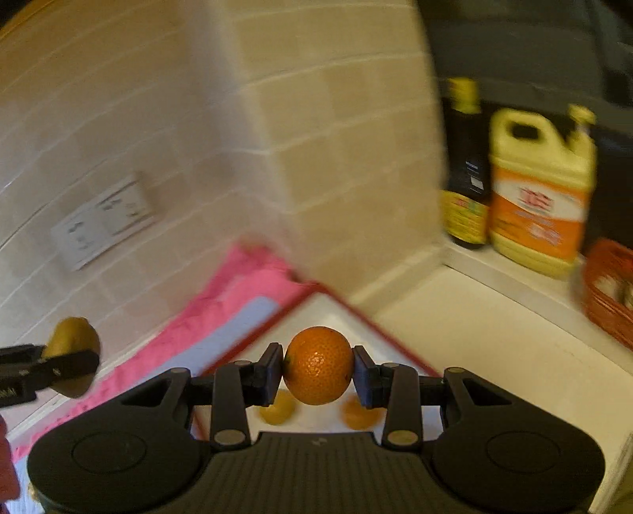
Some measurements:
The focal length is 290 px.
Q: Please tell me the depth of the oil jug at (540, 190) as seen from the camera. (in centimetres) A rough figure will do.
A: ~28 centimetres.
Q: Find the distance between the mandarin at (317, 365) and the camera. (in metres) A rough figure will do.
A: ~0.12 metres.
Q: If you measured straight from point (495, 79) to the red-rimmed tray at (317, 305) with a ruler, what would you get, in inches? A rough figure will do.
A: ~16 inches.
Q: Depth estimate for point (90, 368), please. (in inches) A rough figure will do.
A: ~6 inches.
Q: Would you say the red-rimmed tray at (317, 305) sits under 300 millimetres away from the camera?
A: No.
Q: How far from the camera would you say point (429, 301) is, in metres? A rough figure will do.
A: ~0.44 metres.
